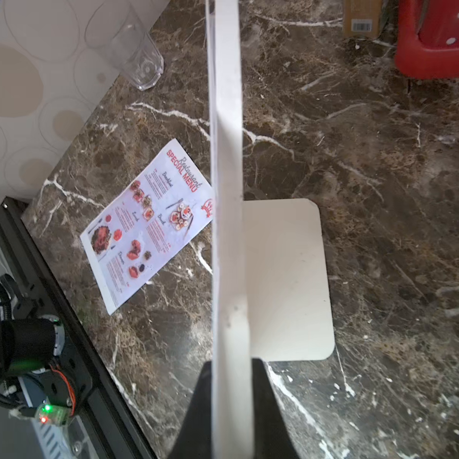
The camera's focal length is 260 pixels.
How far to go forward till I'm level with the menu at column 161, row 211 (millimetres)? Answer in a sentence.

It's 264 millimetres.

Left or right: which way must the jaws travel to line up with the menu? Answer in a sentence.

It's left for the menu.

